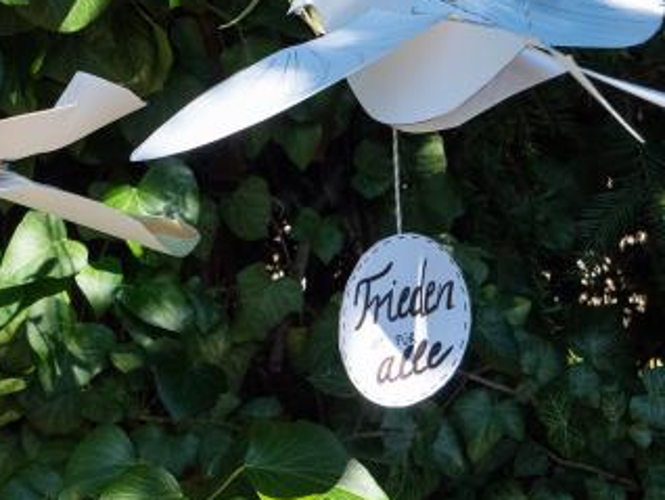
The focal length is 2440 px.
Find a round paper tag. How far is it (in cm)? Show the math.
Pixel: (404, 321)
Endpoints: (392, 406), (415, 235)
Size in the image = sqrt((415 - 392)**2 + (406 - 235)**2) = 173 px
Actual size ~ 8.8 cm
Depth = focal length * actual size / size in the image = 2440 * 8.8 / 173 = 124.1 cm
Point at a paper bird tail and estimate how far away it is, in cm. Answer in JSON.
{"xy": [95, 214], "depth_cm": 114.1}
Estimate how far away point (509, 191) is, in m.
1.58
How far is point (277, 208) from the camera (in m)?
1.57
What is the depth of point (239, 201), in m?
1.52
